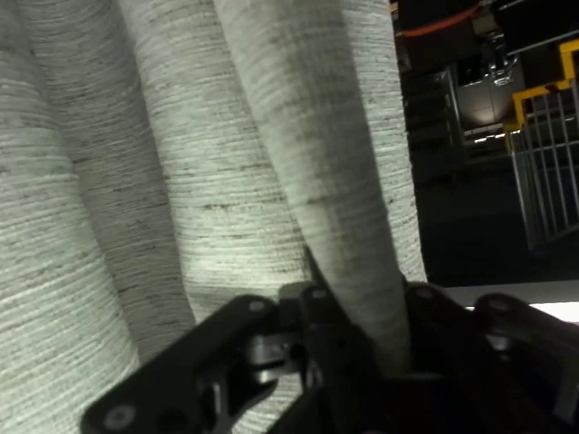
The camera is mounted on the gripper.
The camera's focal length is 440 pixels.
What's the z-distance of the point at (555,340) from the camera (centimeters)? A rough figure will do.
11

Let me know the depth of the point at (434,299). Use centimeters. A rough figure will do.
13

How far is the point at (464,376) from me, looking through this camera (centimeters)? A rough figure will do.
9

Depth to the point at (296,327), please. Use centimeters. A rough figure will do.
12

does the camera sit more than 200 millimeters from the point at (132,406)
Nope

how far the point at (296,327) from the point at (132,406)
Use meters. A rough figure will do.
0.05

